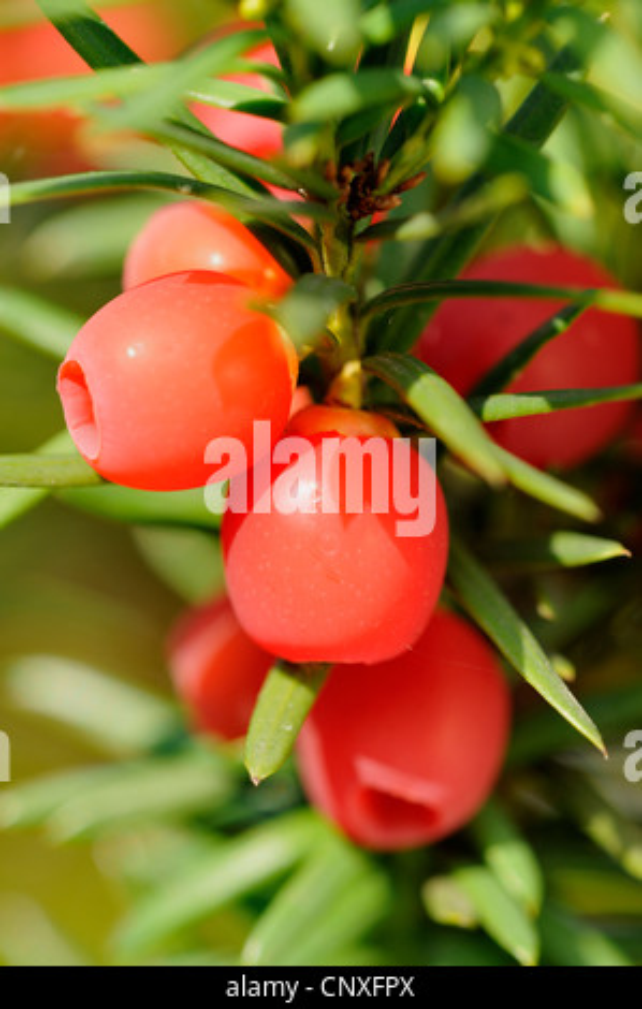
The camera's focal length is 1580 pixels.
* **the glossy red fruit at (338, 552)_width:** 1.0 cm
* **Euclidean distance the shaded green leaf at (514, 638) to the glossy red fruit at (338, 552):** 1.1 cm
